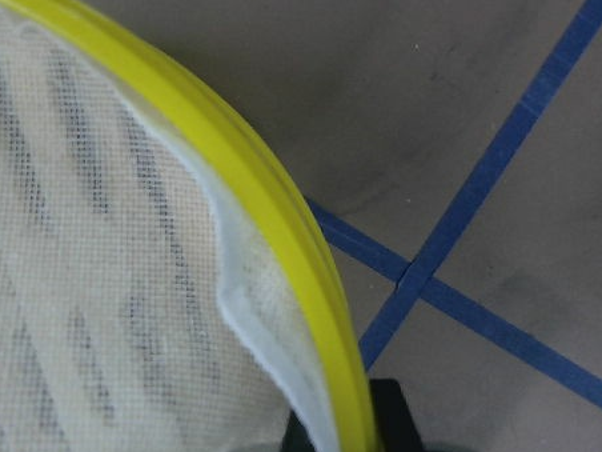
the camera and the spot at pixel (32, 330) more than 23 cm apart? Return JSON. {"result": false}
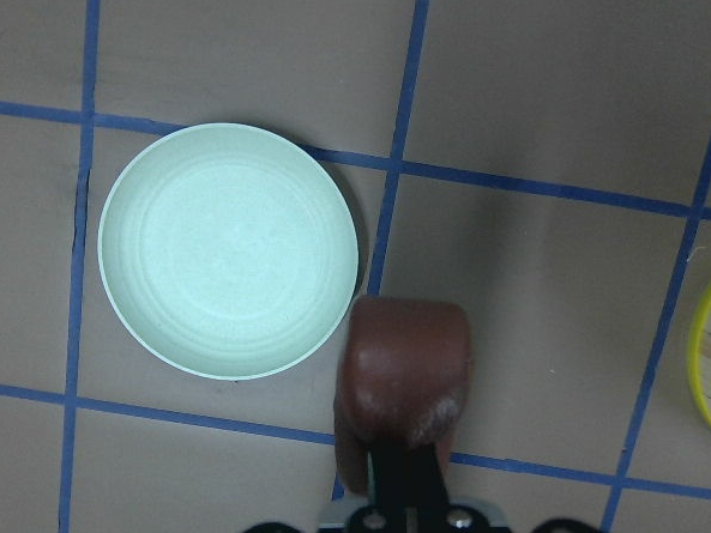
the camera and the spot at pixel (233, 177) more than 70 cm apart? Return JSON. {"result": false}
